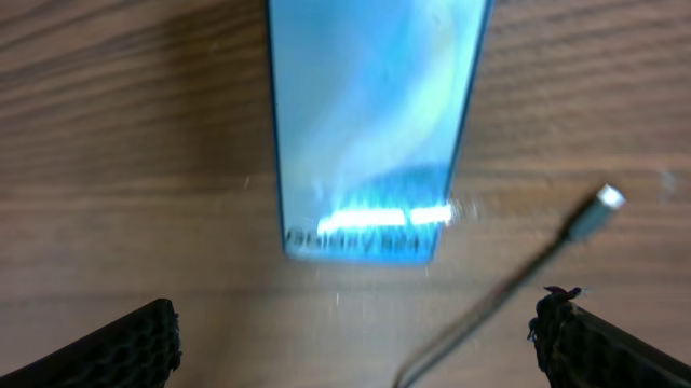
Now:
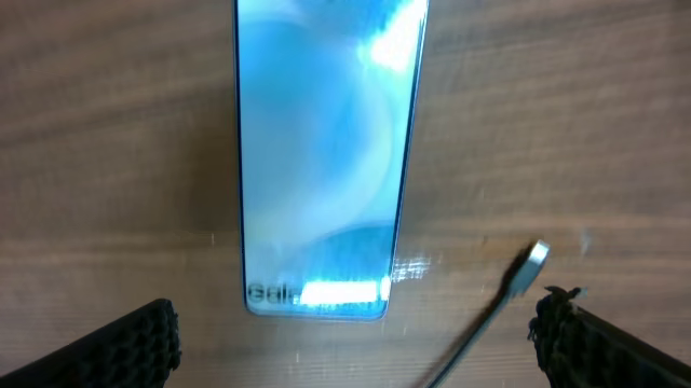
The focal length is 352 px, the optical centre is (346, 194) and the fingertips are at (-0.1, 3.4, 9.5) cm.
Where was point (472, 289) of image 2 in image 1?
[527, 234]
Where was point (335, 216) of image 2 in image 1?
[382, 157]
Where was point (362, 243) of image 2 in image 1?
[412, 185]
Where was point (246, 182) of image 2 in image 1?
[281, 120]
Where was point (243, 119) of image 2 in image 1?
[274, 46]
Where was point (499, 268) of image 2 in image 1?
[559, 214]
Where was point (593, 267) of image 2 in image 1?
[673, 212]
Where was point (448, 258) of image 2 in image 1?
[504, 201]
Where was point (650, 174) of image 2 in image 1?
out of view
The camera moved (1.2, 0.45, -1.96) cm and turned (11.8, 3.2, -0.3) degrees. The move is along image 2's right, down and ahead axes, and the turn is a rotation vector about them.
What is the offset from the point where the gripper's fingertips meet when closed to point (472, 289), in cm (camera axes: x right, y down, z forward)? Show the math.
In image 1: (527, 234)
Lens distortion: small
With the camera's turn undone = (527, 234) rotated by (-11.8, -3.2, 0.3) degrees = (510, 309)
Disparity in x = 510 - 472 = 38 px
Pixels from centre = 510 - 346 = 164 px
Depth = (focal length · move right - pixels from centre · move ahead) / disparity = (352 · 1.2 - 164 · (-1.96)) / 38 = (422.4 - (-321.44)) / 38 = 743.84 / 38 = 19.6 cm
Right of the camera = (x - centre x) · depth / focal length = (472 - 346) · 19.6 / 352 = 7.0 cm
Down from the camera = (y - centre y) · depth / focal length = (289 - 194) · 19.6 / 352 = 5.3 cm
Offset = (right, down, depth) - fingertips = (7.0, 5.3, 19.6) - (-0.1, 3.4, 9.5) = (7.1, 1.9, 10.1) cm
Is that point where the fingertips would close? no
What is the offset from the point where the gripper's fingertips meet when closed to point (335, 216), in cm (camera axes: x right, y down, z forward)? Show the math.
In image 1: (382, 157)
Lens distortion: small
With the camera's turn undone = (382, 157) rotated by (-11.8, -3.2, 0.3) degrees = (362, 230)
Disparity in x = 362 - 335 = 27 px
Pixels from centre = 362 - 346 = 16 px
Depth = (focal length · move right - pixels from centre · move ahead) / disparity = (352 · 1.2 - 16 · (-1.96)) / 27 = (422.4 - (-31.36)) / 27 = 453.76 / 27 = 16.8 cm
Right of the camera = (x - centre x) · depth / focal length = (335 - 346) · 16.8 / 352 = -0.5 cm
Down from the camera = (y - centre y) · depth / focal length = (216 - 194) · 16.8 / 352 = 1.1 cm
Offset = (right, down, depth) - fingertips = (-0.5, 1.1, 16.8) - (-0.1, 3.4, 9.5) = (-0.4, -2.3, 7.3) cm
Is that point where the fingertips would close? no
